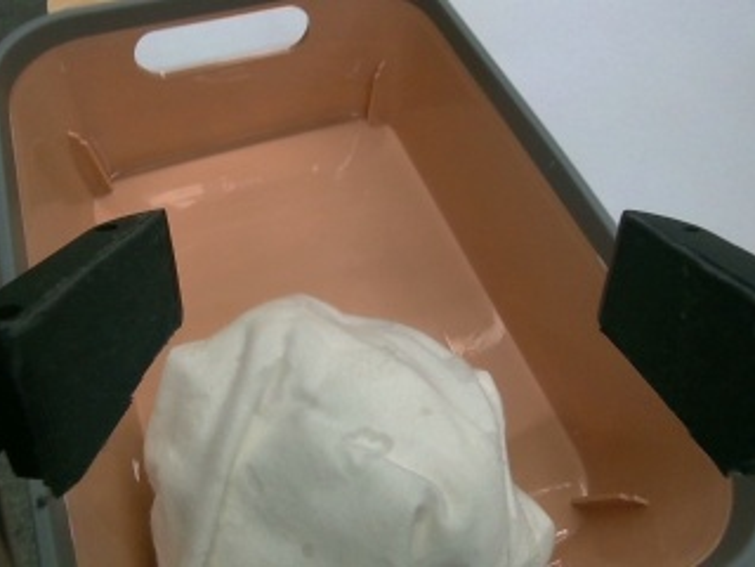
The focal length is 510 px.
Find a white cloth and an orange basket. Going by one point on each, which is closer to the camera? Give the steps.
White cloth: pixel (336, 445), depth ≈ 13.7 cm
Orange basket: pixel (465, 237), depth ≈ 26.3 cm
Compare the depths: 13.7 < 26.3
Closer to the camera: white cloth
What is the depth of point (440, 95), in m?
0.247
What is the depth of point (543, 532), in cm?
16.0
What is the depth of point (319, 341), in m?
0.165
